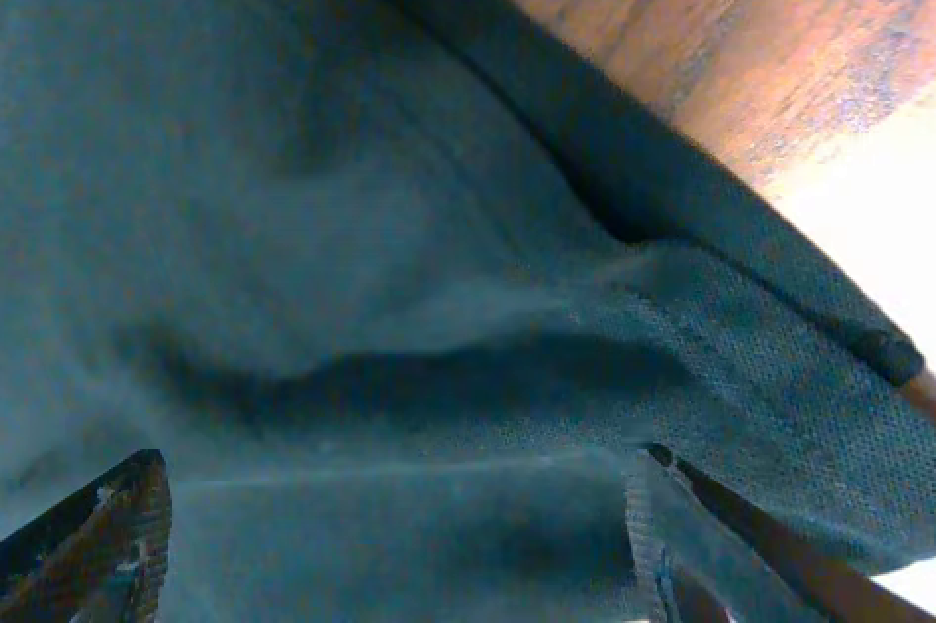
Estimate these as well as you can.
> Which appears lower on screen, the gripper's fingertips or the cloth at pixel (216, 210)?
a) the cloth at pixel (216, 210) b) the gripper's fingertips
b
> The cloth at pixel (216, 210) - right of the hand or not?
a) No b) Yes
a
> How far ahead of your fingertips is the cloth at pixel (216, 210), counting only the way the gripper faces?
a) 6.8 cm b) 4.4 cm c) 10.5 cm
a
